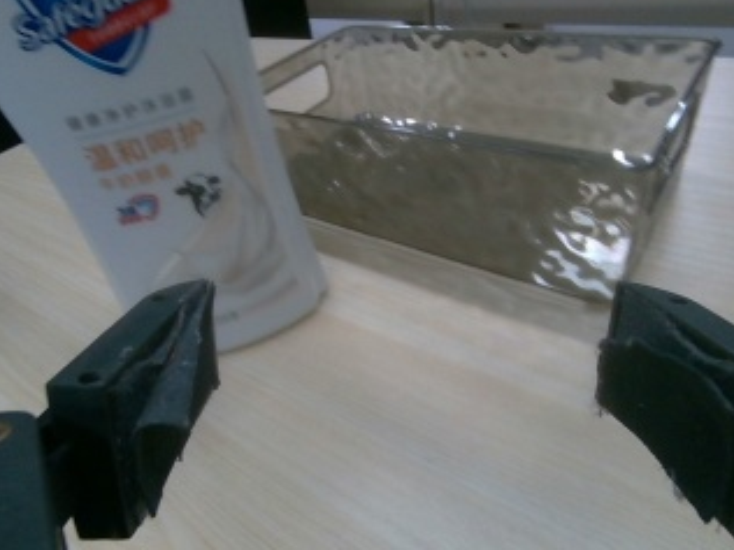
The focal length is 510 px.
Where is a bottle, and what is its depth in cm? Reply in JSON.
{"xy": [159, 142], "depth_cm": 18.5}
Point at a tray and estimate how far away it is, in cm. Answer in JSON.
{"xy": [519, 177], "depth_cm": 22.1}
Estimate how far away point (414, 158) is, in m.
0.248
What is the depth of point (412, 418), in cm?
21.1
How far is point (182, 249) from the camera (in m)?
0.213
